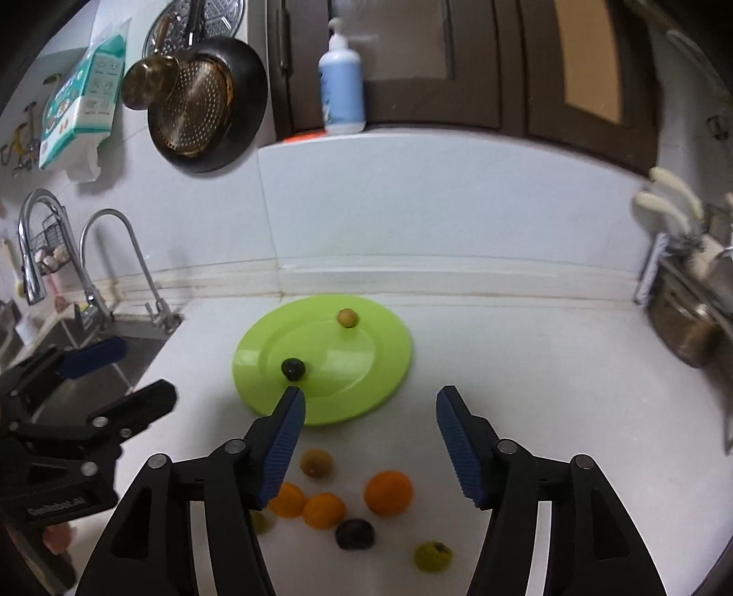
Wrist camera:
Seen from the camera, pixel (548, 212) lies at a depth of 355 millimetres.
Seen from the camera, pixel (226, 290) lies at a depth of 477 millimetres.
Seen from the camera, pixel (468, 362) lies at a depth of 330 millimetres.
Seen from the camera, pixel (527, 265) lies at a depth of 410 millimetres.
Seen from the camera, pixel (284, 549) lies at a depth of 166 millimetres.
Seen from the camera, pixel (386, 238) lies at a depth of 415 millimetres.
